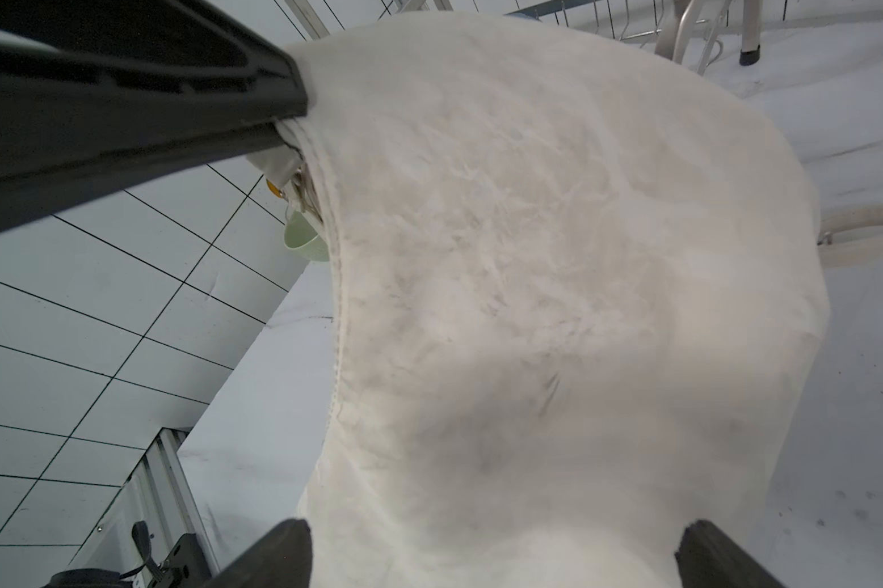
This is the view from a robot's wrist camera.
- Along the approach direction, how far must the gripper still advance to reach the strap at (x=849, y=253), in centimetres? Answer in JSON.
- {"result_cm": 18.0}
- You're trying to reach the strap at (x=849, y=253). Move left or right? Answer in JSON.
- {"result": "right"}
